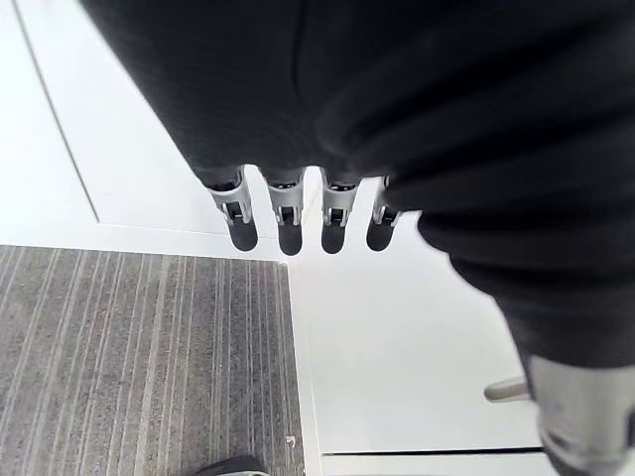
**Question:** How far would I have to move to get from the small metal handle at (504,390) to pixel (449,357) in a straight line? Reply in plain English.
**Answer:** The real-world distance between the small metal handle at (504,390) and pixel (449,357) is approximately 0.049 meters.

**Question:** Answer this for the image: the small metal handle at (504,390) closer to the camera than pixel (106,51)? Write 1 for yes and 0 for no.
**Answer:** 1

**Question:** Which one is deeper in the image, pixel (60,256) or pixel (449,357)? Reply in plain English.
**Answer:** In terms of distance to the camera, between pixel (449,357) and pixel (60,256) the larger belongs to pixel (60,256).

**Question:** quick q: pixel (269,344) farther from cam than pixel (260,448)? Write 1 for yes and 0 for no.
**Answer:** 1

